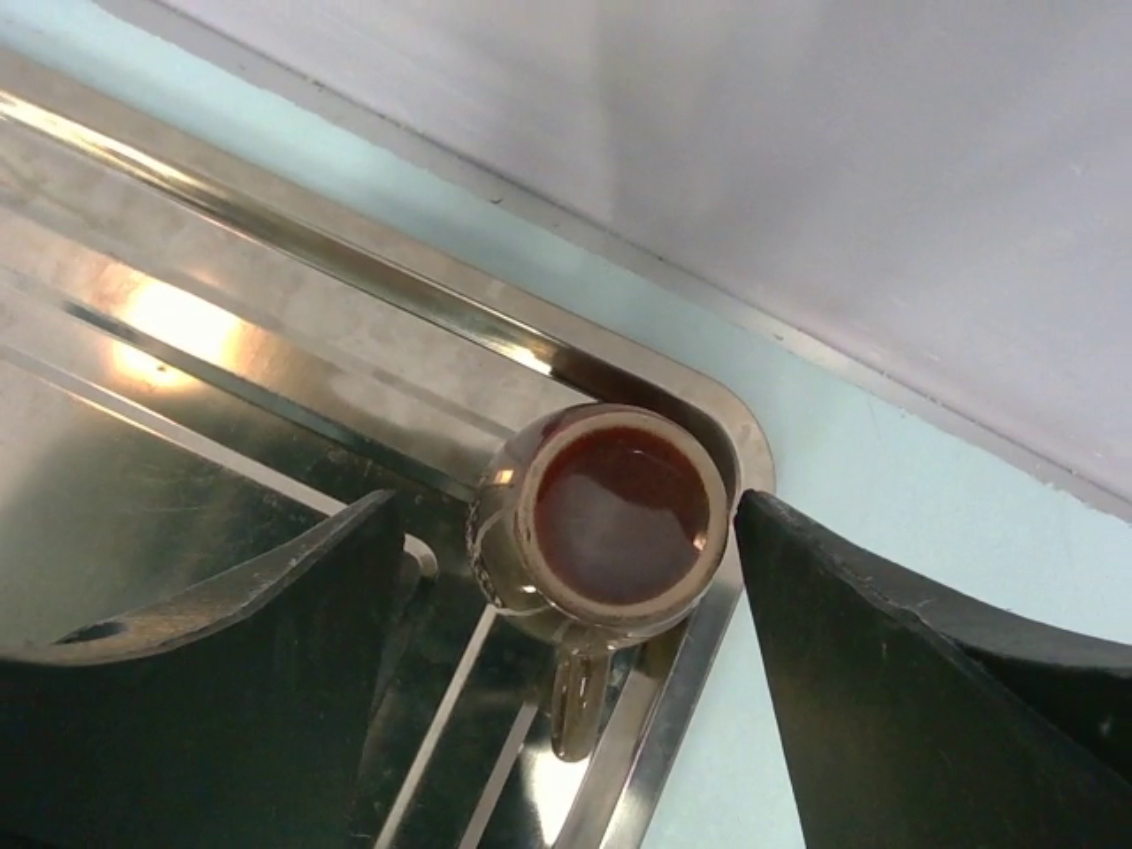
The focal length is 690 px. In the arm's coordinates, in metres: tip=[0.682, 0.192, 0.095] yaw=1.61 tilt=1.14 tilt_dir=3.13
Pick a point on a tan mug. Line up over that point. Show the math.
Tan mug: at (598, 508)
Going straight down, the gripper lands at: (568, 507)
Gap right in the image ≈ 0.005 m
Gap up in the image ≈ -0.002 m
Image right, in the arm's axes = (cos(yaw), sin(yaw)) = (cos(1.61), sin(1.61)) = (-0.039, 0.999)
Image up, in the arm's axes = (-sin(yaw), cos(yaw)) = (-0.999, -0.039)
Move = gap right · image right + gap up · image up = 0.005 · (-0.039, 0.999) + (-0.002) · (-0.999, -0.039) = (0.002, 0.005) m
Target = tip + move = (0.682, 0.192) + (0.002, 0.005) = (0.684, 0.197) m
Distance to move = √(0.002² + 0.005²) = 0.005 m
Already lined up (within 0.02 m)? 0.005 < 0.02, so yes
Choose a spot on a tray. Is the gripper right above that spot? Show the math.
Tray: at (237, 358)
Going straight down, the gripper lands at: (568, 507)
Gap right in the image ≈ -0.101 m
Gap up in the image ≈ 0.057 m
Image right, in the arm's axes = (cos(yaw), sin(yaw)) = (cos(1.61), sin(1.61)) = (-0.039, 0.999)
Image up, in the arm's axes = (-sin(yaw), cos(yaw)) = (-0.999, -0.039)
Move = gap right · image right + gap up · image up = -0.101 · (-0.039, 0.999) + 0.057 · (-0.999, -0.039) = (-0.053, -0.103) m
Target = tip + move = (0.682, 0.192) + (-0.053, -0.103) = (0.629, 0.089) m
Distance to move = √((-0.053)² + (-0.103)²) = 0.116 m
Lined up (within 0.02 m)? 0.116 ≥ 0.02, so no
